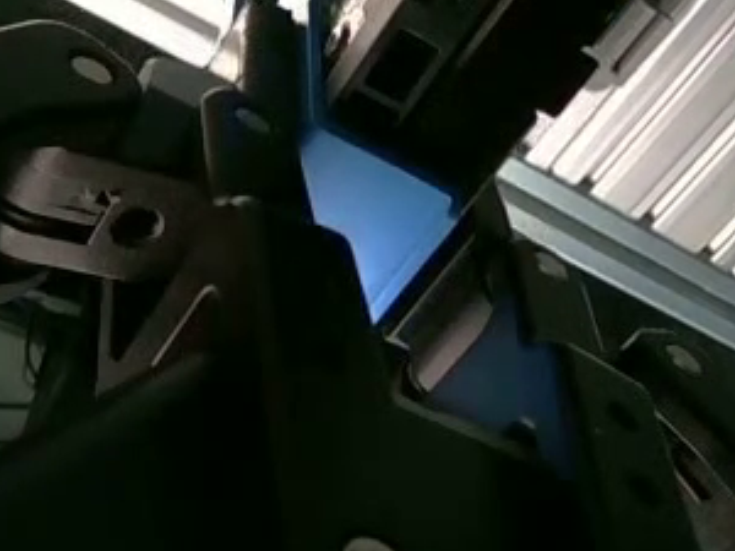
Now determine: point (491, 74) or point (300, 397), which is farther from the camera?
Point (491, 74) is farther.

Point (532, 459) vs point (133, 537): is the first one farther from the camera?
yes

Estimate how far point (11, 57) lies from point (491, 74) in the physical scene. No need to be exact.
The distance is about 2 in.

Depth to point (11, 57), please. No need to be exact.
Estimated at 4 in.

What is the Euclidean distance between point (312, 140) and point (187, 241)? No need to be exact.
About 1 in, straight-line.

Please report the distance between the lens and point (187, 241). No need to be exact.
The camera is 4 in from point (187, 241).

